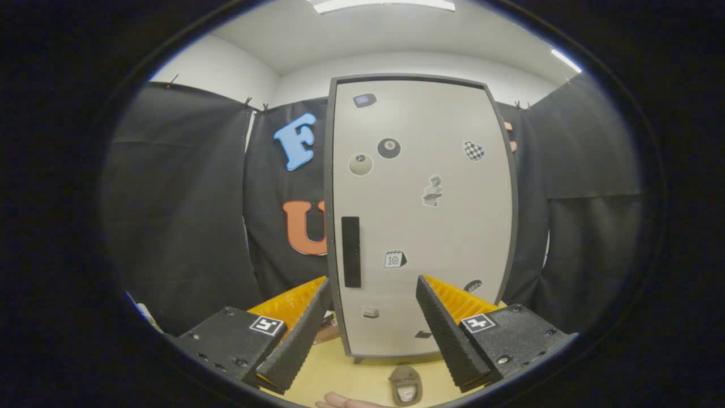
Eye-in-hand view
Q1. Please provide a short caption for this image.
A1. Gripper facing a sticker-covered cabinet

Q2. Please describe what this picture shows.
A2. A wide-angle view shows a two-jawed gripper with yellow inner parts facing a pale, sticker-covered cabinet door with a dark handle, with black curtains and large colourful letters behind it.

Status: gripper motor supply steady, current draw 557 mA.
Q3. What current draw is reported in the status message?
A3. The reported current draw is 557 mA.

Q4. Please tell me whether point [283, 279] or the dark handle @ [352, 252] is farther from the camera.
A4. point [283, 279]

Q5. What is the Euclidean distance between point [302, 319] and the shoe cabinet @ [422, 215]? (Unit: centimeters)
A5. 25.5 cm

